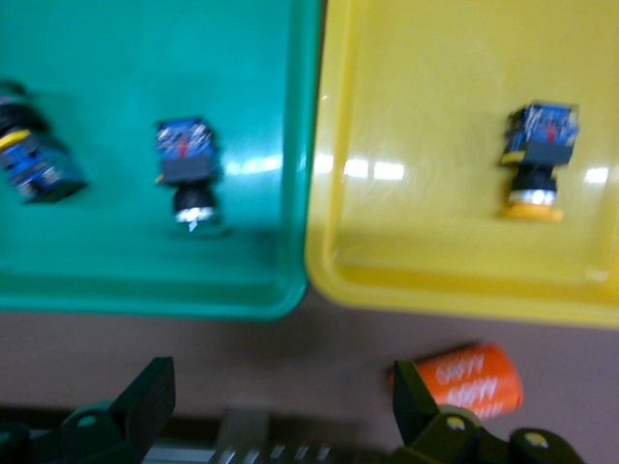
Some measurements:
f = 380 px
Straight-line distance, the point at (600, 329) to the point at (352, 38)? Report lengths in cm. 30 cm
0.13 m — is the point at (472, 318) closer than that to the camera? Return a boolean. false
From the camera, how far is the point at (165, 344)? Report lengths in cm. 28 cm
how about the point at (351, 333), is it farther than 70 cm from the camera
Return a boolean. false
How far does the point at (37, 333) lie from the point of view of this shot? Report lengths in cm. 28 cm
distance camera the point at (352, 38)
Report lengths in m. 0.26 m
